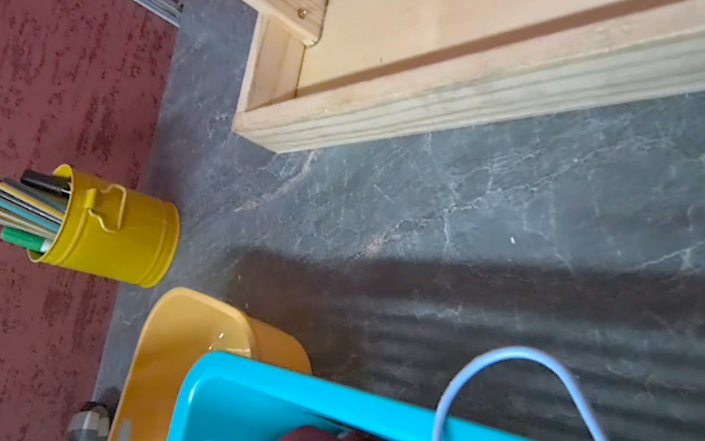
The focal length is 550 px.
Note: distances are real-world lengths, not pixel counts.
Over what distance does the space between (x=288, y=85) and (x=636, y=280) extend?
327mm

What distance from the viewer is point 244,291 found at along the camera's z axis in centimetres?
48.2

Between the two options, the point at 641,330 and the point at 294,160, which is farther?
the point at 294,160

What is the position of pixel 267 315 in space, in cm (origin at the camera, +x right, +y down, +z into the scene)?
(-7.0, 7.3, 45.2)

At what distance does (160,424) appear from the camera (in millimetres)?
460

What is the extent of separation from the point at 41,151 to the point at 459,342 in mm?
584

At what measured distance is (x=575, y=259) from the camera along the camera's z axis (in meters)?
0.290

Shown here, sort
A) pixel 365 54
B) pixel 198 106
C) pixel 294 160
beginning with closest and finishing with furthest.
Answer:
pixel 365 54
pixel 294 160
pixel 198 106

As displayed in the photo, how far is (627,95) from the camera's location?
0.937 ft

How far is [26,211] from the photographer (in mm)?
526

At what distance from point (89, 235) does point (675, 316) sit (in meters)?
0.482

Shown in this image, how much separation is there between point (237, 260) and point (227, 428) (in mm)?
200

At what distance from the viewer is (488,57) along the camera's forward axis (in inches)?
11.76

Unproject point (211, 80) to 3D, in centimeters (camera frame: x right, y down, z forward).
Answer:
(-16.1, -14.8, 63.0)

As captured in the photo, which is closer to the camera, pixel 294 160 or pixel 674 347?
pixel 674 347

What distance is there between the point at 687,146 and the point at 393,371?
0.665 feet

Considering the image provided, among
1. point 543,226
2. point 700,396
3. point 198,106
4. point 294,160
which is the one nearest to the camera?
point 700,396

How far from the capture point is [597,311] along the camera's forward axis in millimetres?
275

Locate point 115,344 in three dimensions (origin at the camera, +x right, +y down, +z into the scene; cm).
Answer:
(-26.8, 13.1, 61.9)

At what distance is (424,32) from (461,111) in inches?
3.66

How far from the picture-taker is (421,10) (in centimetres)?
41.5

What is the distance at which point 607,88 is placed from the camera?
284mm

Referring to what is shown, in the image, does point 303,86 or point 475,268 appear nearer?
point 475,268
